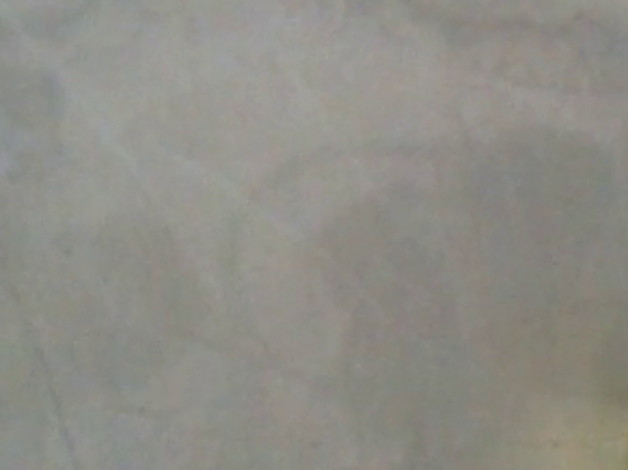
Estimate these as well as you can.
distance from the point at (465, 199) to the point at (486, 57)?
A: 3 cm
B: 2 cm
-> A
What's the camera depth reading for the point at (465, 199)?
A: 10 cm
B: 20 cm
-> B
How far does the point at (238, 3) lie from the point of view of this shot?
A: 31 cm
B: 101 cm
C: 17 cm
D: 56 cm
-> C
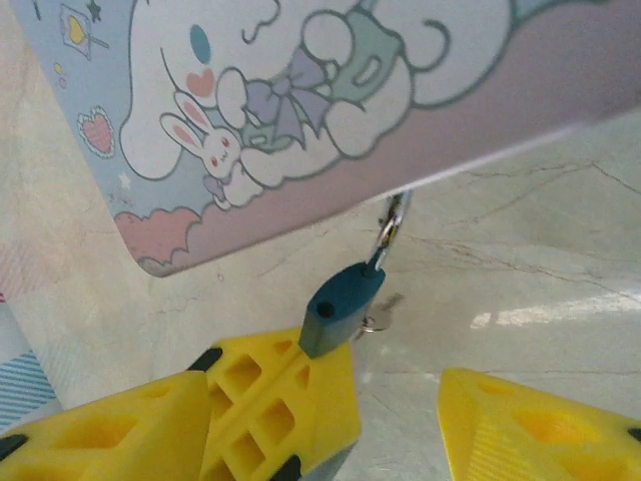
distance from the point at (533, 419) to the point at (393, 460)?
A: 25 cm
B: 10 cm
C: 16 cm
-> C
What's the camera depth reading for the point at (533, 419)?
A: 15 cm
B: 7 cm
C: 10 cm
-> B
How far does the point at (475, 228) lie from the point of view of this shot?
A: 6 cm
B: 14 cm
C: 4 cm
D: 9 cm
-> B
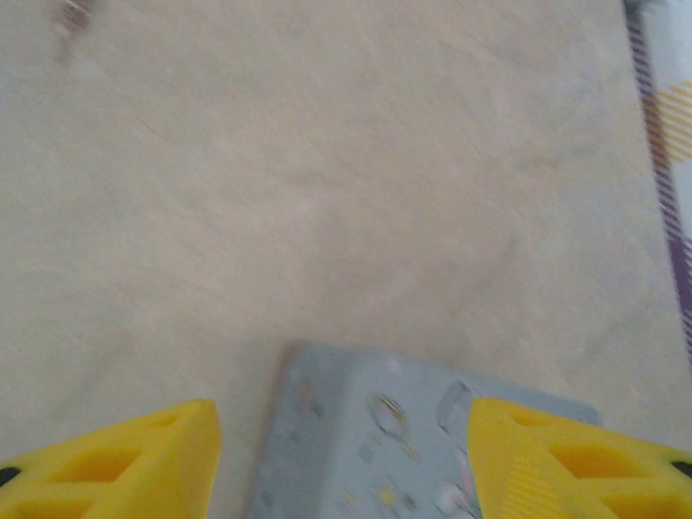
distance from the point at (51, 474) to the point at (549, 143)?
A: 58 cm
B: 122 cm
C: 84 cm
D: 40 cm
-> D
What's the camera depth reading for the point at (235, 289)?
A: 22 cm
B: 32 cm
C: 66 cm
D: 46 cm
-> A
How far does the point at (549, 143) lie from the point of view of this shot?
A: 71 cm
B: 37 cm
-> B
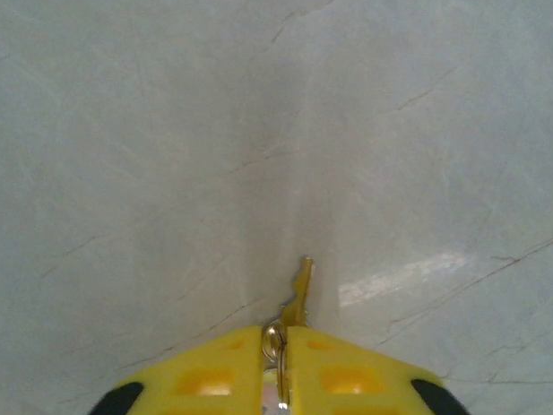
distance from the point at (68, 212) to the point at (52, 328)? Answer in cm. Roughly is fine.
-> 3 cm
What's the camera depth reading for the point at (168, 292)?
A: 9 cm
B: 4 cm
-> A
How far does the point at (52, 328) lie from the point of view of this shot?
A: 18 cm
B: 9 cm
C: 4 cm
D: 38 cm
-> B
